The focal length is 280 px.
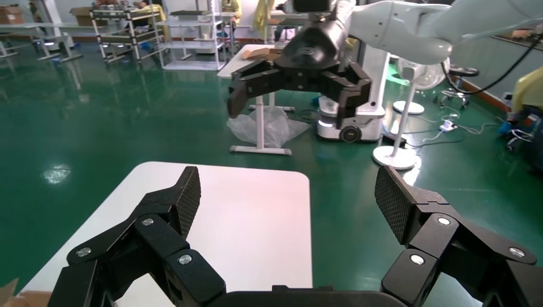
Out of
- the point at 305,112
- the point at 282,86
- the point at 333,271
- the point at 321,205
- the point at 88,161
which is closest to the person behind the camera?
the point at 282,86

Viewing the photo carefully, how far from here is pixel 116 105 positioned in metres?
3.184

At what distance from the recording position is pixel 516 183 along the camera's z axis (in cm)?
193.8

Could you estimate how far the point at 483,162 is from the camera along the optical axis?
7.072ft

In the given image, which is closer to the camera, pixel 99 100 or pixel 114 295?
pixel 114 295

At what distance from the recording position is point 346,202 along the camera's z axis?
1772 millimetres

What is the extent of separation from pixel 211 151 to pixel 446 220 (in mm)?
2391

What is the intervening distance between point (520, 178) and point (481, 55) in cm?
203.6

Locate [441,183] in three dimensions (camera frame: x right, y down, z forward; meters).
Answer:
(1.170, 0.186, 1.912)

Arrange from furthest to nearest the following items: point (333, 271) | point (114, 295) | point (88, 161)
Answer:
point (88, 161), point (333, 271), point (114, 295)

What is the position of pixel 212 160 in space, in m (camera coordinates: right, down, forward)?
(-0.489, 0.027, 2.302)

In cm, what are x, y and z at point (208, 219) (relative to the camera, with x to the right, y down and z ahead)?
(-16.4, 16.0, 71.9)

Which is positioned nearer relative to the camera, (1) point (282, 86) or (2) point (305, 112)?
(1) point (282, 86)

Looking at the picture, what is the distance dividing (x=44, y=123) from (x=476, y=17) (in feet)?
11.681

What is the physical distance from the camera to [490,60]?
3.174 m

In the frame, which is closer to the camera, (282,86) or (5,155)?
(282,86)

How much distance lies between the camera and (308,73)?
0.328m

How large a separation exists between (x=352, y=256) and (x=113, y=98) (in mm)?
3276

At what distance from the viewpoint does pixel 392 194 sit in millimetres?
136

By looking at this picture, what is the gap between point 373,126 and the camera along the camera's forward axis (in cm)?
234.7

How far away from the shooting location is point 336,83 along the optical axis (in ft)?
0.976

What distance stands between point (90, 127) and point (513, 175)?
366.8 cm

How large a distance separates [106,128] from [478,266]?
10.401 ft
